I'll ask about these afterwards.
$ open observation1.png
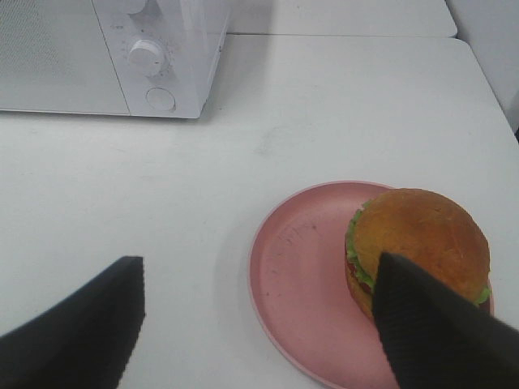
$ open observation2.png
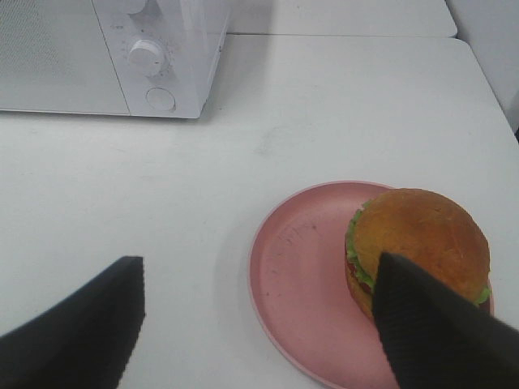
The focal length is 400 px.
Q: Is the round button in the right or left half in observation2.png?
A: left
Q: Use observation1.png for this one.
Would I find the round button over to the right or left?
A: left
